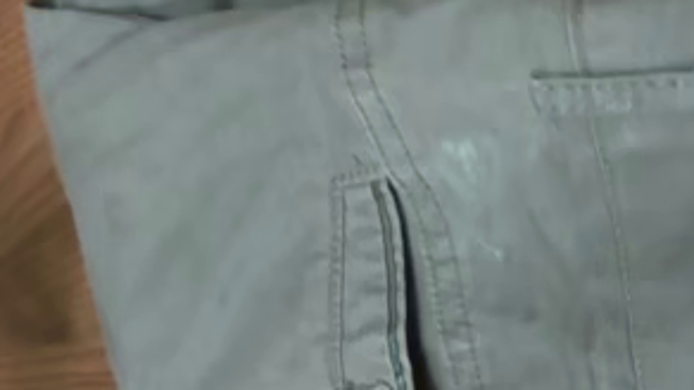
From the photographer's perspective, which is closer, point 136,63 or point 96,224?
point 136,63

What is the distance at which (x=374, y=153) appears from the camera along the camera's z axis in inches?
9.54

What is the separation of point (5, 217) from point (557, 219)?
0.299 meters

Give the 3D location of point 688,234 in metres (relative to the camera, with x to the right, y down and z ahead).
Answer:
(0.091, 0.011, 0.204)

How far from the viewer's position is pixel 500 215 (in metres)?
0.230

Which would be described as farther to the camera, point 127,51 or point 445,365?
point 127,51

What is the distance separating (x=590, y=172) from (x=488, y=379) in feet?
0.243

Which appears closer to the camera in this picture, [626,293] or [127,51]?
[626,293]

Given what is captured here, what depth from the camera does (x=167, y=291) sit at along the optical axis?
302 mm

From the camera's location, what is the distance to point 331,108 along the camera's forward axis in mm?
246

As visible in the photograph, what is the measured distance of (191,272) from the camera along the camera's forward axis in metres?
0.294

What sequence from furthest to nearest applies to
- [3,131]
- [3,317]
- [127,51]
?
[3,317] → [3,131] → [127,51]

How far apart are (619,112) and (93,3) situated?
21.9 cm

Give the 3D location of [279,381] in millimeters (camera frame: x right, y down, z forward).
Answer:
(-24, 67, 276)

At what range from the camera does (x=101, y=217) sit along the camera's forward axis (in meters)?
0.313

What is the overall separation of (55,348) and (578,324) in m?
0.283

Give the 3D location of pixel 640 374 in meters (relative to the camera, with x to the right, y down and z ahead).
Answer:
(0.084, 0.051, 0.217)

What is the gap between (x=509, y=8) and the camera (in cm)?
21.2

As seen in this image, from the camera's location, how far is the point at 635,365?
0.712 feet

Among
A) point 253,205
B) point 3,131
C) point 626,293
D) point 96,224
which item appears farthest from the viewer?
point 3,131

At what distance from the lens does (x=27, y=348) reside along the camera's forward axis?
0.414 meters

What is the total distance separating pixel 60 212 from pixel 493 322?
23.1 cm

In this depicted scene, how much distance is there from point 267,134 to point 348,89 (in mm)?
37
